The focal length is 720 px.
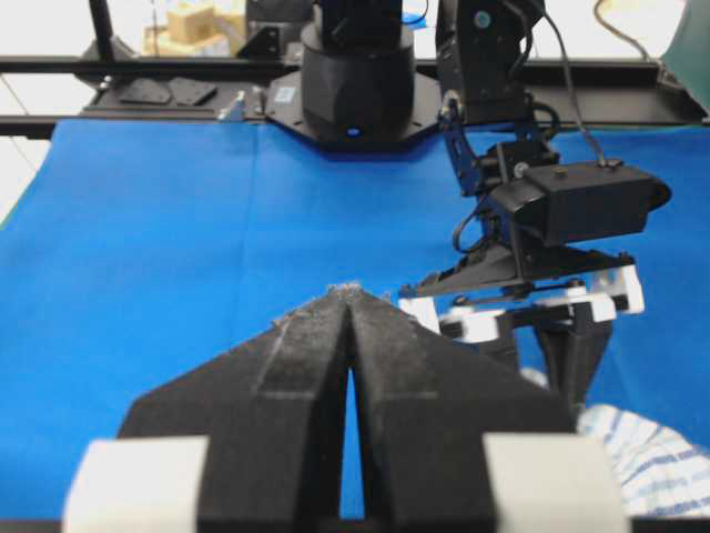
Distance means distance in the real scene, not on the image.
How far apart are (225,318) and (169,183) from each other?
0.672ft

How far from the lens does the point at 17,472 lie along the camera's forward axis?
43.4cm

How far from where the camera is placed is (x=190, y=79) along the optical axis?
35.23 inches

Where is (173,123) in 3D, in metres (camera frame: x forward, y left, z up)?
(0.778, 0.192, 0.166)

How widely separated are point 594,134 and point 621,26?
0.456 meters

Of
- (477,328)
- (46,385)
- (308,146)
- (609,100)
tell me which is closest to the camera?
(477,328)

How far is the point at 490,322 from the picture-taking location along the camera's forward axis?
36.5cm

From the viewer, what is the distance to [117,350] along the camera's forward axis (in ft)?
1.693

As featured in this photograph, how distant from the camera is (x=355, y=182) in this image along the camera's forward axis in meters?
0.697

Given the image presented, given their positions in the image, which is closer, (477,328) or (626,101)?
(477,328)

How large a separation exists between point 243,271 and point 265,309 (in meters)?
0.051

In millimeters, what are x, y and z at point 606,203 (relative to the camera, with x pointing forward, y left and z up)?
(336, -119, 34)

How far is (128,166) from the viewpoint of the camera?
2.339 feet

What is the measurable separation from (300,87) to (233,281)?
32.6cm

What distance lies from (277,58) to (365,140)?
248 millimetres

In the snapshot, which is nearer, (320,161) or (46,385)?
(46,385)

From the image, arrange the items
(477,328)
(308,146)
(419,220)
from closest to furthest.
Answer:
(477,328) < (419,220) < (308,146)

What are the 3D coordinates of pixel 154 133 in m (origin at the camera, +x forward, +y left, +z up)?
(0.762, 0.207, 0.152)

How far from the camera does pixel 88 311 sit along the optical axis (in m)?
0.547

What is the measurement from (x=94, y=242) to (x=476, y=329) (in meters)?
0.381

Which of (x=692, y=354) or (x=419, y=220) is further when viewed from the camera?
(x=419, y=220)

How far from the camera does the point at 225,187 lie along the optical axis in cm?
68.8

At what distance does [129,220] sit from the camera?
642 mm
